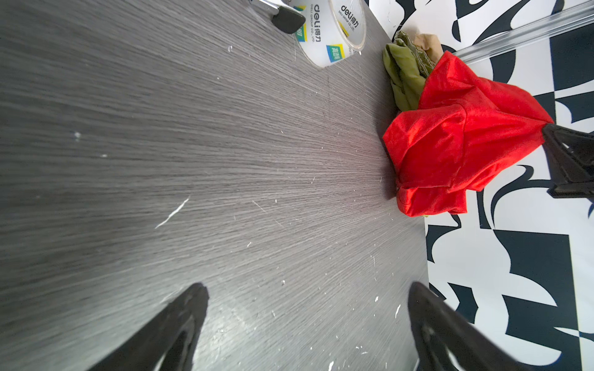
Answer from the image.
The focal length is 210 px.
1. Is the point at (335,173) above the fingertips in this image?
yes
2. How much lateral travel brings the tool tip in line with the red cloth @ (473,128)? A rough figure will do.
right by 0.27m
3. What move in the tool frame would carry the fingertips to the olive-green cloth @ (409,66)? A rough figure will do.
right by 0.21m; up by 0.09m; forward by 0.38m
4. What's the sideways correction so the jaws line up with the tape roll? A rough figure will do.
right by 0.03m
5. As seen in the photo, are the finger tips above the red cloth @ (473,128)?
no
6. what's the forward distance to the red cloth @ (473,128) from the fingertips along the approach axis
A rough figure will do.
about 0.26m
